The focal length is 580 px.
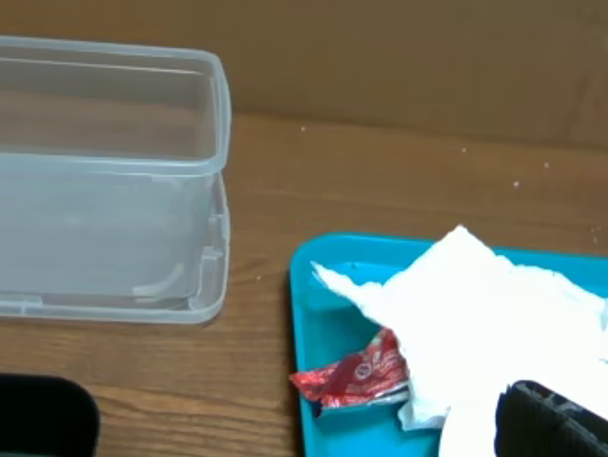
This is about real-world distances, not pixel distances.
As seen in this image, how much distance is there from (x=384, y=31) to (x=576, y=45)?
18.7 cm

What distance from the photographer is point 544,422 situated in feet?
0.294

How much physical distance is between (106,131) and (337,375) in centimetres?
27.0

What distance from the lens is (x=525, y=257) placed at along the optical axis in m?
0.428

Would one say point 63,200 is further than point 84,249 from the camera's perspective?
No

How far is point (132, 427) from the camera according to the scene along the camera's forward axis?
0.895 feet

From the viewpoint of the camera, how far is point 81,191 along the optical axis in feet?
0.920

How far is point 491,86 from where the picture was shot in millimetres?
613

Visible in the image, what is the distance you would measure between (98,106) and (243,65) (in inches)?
8.03

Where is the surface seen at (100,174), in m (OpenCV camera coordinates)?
(-0.099, -0.026, 0.270)

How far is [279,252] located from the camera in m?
0.412

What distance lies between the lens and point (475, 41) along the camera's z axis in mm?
586

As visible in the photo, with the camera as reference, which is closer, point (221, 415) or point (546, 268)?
point (221, 415)

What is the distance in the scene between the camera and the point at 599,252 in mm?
481

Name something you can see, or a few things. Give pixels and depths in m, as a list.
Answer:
- wrapper [357,375]: 0.297 m
- napkins [509,322]: 0.353 m

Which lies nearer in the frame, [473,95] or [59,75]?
[59,75]

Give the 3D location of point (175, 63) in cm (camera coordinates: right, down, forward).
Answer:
(-9.4, -12.1, 40.9)

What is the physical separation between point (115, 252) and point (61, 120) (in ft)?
0.578
